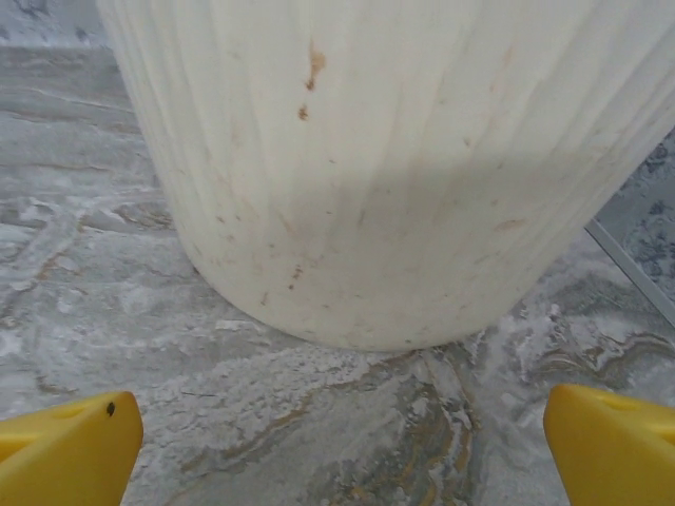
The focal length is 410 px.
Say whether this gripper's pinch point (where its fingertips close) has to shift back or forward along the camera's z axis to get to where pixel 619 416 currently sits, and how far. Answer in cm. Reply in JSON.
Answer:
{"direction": "back", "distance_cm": 2.0}

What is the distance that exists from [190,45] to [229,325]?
0.405 feet

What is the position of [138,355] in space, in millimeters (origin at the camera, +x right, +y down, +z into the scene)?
(-84, 43, 172)

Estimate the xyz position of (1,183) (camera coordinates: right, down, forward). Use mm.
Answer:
(-190, -39, 230)

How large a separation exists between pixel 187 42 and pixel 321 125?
3.6cm

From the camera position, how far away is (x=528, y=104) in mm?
96

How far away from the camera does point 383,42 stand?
0.274 feet

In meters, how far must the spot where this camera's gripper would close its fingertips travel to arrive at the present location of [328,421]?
0.08

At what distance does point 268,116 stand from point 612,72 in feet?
0.26

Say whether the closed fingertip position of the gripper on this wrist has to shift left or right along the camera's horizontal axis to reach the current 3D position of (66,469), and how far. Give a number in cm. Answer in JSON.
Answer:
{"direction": "left", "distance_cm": 4.8}

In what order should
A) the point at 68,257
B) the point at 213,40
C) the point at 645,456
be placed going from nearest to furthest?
the point at 645,456 < the point at 213,40 < the point at 68,257

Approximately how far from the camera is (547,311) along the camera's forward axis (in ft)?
0.70

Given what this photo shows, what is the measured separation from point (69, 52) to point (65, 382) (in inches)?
12.24

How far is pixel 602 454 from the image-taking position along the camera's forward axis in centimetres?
7.5

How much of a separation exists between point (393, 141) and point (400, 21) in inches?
1.15

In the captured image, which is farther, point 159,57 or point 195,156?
point 195,156

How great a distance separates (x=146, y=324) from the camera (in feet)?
0.60

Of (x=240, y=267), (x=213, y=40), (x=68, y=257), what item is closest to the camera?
(x=213, y=40)

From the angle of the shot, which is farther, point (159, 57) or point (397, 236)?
point (397, 236)

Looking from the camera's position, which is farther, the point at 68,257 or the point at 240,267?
the point at 68,257

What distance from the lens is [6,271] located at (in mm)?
192

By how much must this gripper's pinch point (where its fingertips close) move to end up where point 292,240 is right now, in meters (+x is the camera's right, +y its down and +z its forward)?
(-0.017, -0.040, 0.045)

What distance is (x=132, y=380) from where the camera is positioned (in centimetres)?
16.4

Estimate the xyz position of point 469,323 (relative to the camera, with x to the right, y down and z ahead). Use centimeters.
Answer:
(5.7, 3.0, 18.0)

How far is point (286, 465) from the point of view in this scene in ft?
0.49

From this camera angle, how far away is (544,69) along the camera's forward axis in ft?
0.30

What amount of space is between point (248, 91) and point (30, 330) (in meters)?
0.15
